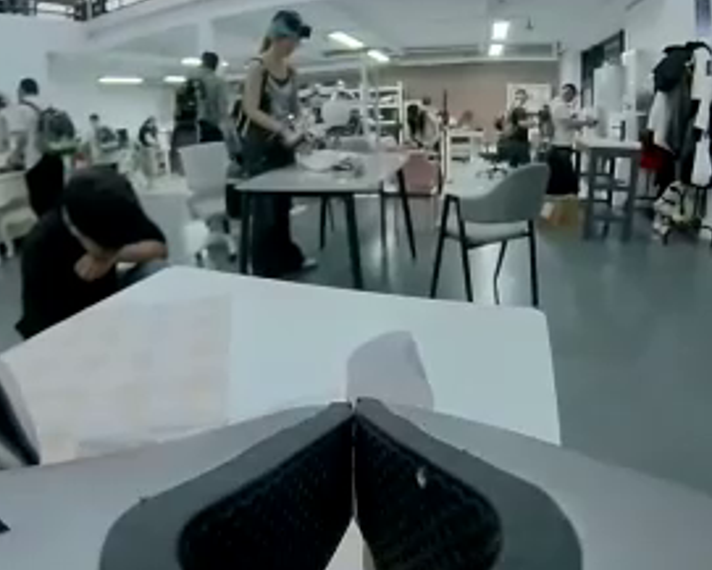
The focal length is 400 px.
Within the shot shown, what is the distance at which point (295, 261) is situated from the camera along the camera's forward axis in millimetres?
2674

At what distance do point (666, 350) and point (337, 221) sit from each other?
2.920 m

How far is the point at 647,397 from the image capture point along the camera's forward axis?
1.449m

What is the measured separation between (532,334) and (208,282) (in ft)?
1.818

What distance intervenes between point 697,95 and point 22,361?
3.991 meters

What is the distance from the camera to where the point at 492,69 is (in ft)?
17.238

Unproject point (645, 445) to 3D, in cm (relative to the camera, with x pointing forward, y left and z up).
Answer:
(125.1, -103.3, -61.7)

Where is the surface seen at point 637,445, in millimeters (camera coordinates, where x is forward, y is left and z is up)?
(1256, -1001, -613)

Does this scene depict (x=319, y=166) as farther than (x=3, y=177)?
No

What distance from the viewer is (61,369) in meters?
0.483

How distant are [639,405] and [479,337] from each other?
139.9 cm

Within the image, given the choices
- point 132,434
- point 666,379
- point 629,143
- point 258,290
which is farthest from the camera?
point 629,143

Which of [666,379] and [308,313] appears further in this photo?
[666,379]

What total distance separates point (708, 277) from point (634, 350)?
1255mm

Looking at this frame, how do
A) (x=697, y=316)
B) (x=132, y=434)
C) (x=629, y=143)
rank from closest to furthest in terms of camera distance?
(x=132, y=434), (x=697, y=316), (x=629, y=143)

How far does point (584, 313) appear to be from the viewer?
2.071 meters

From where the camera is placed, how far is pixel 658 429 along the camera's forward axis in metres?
1.296

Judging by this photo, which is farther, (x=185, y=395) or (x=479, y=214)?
(x=479, y=214)

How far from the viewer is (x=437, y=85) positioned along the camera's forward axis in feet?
18.330

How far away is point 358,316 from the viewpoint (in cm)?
59.7

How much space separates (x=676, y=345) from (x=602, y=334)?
1.264 ft

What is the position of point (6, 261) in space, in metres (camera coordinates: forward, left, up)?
(3.059, 3.280, 0.096)

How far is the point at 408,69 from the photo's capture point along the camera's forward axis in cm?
543.5
